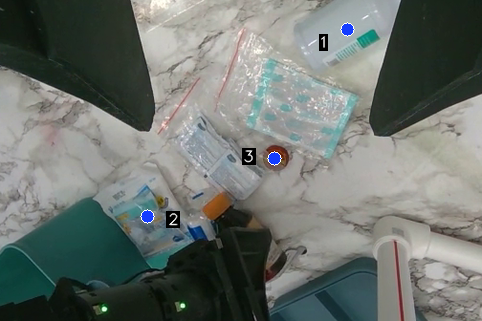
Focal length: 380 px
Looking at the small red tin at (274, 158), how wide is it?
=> 1.1 in.
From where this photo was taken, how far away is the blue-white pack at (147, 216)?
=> 16.8 in.
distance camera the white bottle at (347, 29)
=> 11.0 in.
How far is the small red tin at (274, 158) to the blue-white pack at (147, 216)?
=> 6.5 in.
